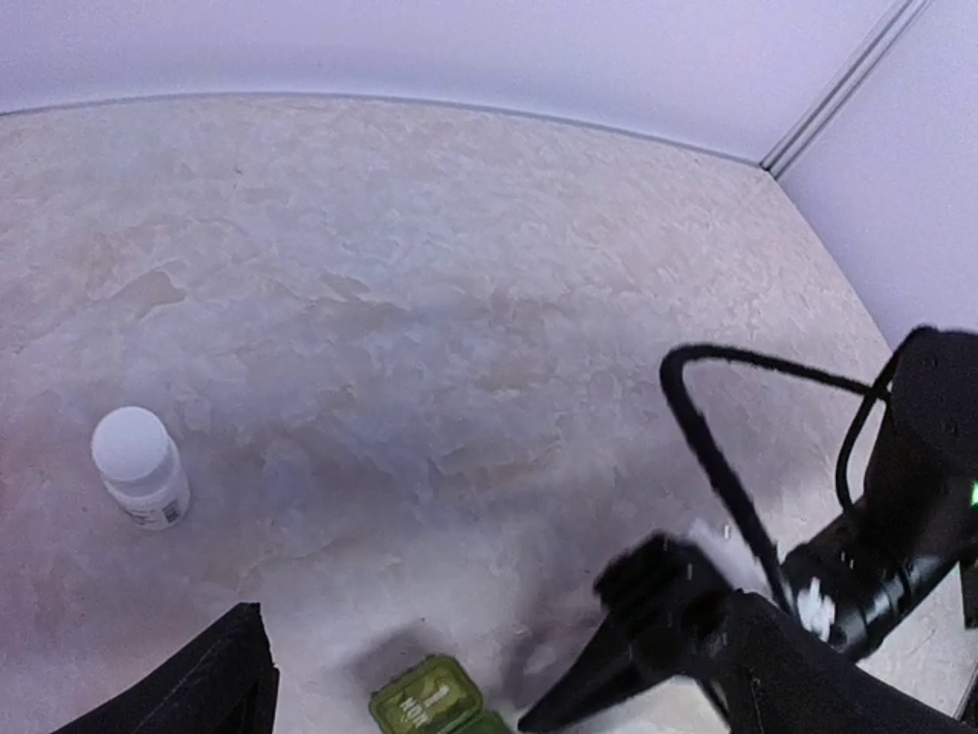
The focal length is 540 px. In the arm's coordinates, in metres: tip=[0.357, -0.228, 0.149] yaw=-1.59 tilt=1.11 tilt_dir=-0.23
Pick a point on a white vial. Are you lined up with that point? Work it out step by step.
White vial: at (133, 450)
Going straight down, the gripper lands at: (370, 666)
Gap right in the picture ≈ -0.100 m
Gap up in the picture ≈ 0.055 m
Picture right, in the arm's axes = (cos(yaw), sin(yaw)) = (cos(-1.59), sin(-1.59)) = (-0.019, -1.000)
Picture up, in the arm's axes = (-sin(yaw), cos(yaw)) = (1.000, -0.019)
Move = gap right × picture right + gap up × picture up = -0.100 × (-0.019, -1.000) + 0.055 × (1.000, -0.019) = (0.057, 0.099) m
New position = tip + move = (0.357, -0.228) + (0.057, 0.099) = (0.414, -0.129) m
Length of the move = √(0.057² + 0.099²) = 0.114 m
Lined up (within 0.02 m)? 0.114 ≥ 0.02, so no
